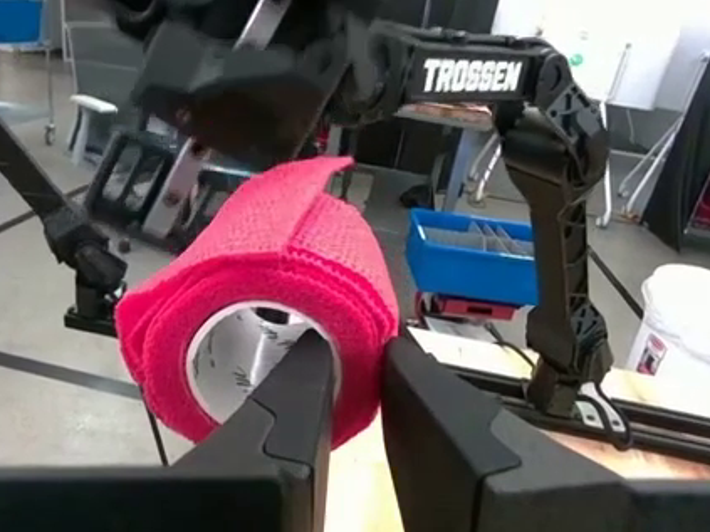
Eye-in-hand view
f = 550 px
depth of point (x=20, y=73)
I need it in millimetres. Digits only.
4138
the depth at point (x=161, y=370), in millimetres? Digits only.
99
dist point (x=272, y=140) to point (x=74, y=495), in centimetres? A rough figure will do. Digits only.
16
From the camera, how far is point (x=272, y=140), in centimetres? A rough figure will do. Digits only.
18
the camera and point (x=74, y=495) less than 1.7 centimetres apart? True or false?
False
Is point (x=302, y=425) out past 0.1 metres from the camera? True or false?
False
